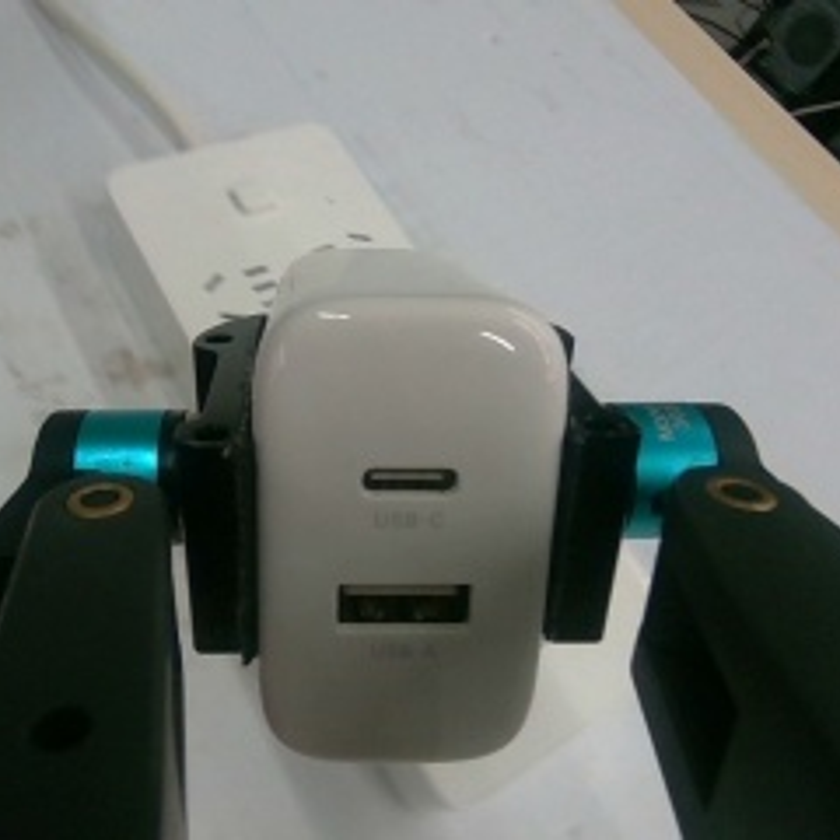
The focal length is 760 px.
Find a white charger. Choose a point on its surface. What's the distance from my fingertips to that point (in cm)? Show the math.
Where the fingertips would meet: at (374, 463), depth ≈ 11.2 cm
White charger: at (411, 376), depth ≈ 8.2 cm
Forward = object depth − fingertip depth = 8.2 − 11.2 = -3.0 cm
Right of the fingertips ≈ 0.2 cm
Down from the fingertips ≈ -1.1 cm
Total distance = √(forward² + right² + down²) = √((-3.0)² + 0.2² + (-1.1)²) = 3.2 cm
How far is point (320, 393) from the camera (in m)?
0.082
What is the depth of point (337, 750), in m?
0.094
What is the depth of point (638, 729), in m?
0.227
